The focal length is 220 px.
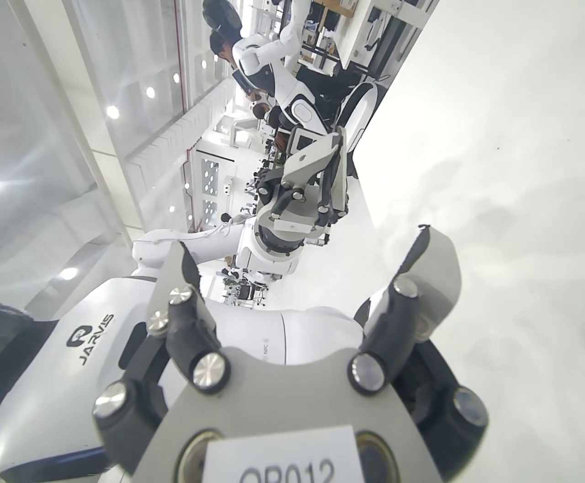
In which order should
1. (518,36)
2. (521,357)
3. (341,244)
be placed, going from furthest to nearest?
(341,244), (518,36), (521,357)

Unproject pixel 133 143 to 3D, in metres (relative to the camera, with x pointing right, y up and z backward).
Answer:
(-3.274, 1.737, -4.092)

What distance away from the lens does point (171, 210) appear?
560.1cm

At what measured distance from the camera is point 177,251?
106 millimetres

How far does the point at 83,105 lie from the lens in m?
3.009

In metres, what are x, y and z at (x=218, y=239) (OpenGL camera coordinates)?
(-0.209, -0.026, -0.556)

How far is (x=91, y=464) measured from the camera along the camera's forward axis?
251 mm

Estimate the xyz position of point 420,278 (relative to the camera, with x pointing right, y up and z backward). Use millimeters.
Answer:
(47, -18, -77)

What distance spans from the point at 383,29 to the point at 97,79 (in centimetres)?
385.1

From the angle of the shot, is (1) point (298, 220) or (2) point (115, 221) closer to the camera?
(1) point (298, 220)

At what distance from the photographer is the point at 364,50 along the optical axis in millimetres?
2019

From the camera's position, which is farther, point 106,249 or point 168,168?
point 168,168

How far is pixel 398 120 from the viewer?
1.302 ft

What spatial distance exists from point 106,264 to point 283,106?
16.227ft

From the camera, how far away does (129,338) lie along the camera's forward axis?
1.107ft

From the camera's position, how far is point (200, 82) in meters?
5.115

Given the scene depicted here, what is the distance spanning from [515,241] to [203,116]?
633.6 centimetres

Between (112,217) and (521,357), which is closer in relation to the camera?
(521,357)

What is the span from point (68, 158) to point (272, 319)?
15.876ft

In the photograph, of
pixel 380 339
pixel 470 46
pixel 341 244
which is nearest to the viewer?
pixel 380 339

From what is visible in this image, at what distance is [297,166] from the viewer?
0.153 meters

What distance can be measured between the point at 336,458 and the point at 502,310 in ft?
0.713

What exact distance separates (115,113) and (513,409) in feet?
16.998
